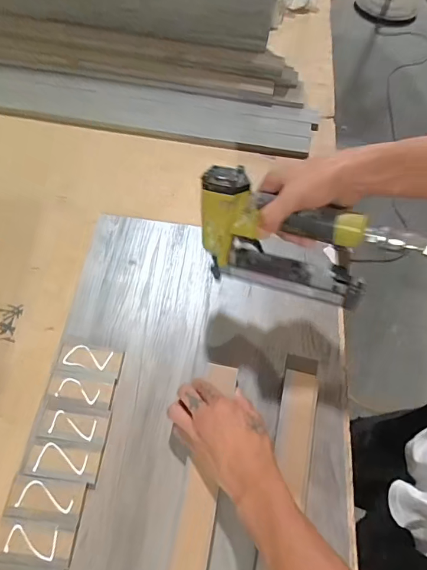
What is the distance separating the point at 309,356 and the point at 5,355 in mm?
399

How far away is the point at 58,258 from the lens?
0.596m

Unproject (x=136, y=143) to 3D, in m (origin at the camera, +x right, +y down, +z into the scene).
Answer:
(-0.139, -0.252, 0.726)

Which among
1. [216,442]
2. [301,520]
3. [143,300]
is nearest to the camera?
[301,520]

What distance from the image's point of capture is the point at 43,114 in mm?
740

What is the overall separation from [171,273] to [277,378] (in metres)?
0.211

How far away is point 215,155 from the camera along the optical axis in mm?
727

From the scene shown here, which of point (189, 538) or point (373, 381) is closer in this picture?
point (189, 538)

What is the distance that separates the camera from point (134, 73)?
32.25 inches

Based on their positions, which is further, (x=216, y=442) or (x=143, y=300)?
(x=143, y=300)

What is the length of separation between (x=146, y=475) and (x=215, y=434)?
11.4 cm

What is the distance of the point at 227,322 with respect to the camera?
0.561 meters

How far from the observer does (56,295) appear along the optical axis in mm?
565

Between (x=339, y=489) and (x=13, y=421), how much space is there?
0.389 metres

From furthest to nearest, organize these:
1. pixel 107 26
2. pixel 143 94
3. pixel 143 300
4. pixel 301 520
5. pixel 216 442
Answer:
pixel 107 26 > pixel 143 94 > pixel 143 300 > pixel 216 442 > pixel 301 520

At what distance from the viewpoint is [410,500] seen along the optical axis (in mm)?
445

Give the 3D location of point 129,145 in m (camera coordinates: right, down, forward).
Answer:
(-0.150, -0.247, 0.720)

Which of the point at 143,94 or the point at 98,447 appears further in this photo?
the point at 143,94

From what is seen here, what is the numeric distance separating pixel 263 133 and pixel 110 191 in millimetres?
310

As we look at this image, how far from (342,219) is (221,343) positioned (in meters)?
0.225

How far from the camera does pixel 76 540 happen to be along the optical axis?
411mm

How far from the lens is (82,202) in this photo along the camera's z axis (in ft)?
2.153

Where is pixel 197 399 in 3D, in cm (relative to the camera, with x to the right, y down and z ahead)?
(-1.8, 12.5, 44.1)
